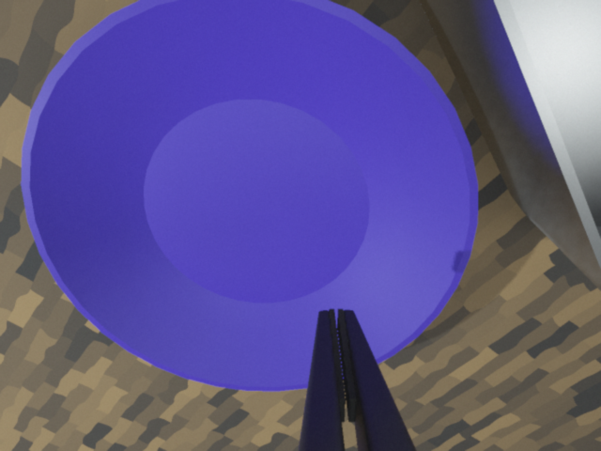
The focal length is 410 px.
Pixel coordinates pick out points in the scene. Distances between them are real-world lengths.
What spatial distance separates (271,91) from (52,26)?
8.3 centimetres

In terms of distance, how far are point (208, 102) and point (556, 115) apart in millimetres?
131

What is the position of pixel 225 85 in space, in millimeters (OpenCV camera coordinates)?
(-27, -51, 151)

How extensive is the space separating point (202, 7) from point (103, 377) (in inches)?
8.13

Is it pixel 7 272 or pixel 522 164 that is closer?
pixel 522 164

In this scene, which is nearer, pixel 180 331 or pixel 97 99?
pixel 97 99

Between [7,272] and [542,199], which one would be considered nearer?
[542,199]

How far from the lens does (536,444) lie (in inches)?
9.93

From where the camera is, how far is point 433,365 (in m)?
0.22

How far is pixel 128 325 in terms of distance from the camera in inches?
7.43

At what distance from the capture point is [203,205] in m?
0.18

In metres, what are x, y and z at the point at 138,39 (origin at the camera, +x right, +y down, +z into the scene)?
(-0.052, -0.059, 0.131)

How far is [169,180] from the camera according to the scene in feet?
0.56

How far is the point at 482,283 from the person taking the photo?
0.645 ft

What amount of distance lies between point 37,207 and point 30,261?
0.187ft

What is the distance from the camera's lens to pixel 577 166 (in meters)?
0.17

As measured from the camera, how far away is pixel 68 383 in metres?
0.24
